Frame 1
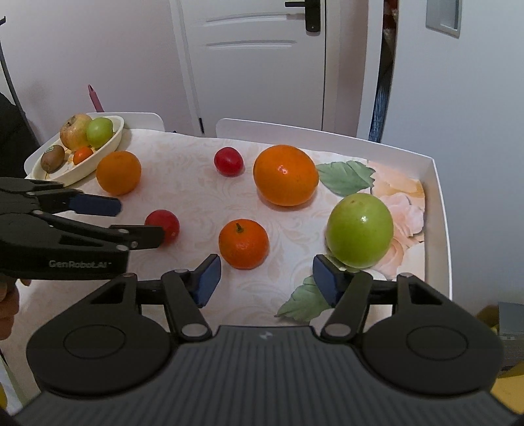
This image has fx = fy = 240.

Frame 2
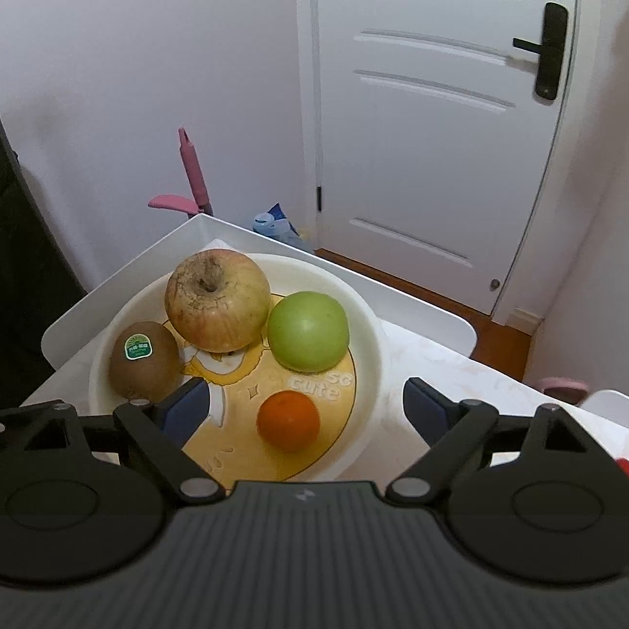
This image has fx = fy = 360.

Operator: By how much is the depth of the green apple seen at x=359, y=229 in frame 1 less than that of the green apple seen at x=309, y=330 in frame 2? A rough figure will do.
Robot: 6 cm.
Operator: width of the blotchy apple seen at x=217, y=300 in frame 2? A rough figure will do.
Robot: About 7 cm.
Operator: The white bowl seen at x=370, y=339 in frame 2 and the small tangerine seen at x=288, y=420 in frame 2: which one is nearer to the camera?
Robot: The small tangerine.
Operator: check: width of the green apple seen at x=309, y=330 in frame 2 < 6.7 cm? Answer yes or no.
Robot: Yes.
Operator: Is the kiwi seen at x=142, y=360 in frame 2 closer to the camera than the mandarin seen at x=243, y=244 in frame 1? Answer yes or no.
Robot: No.
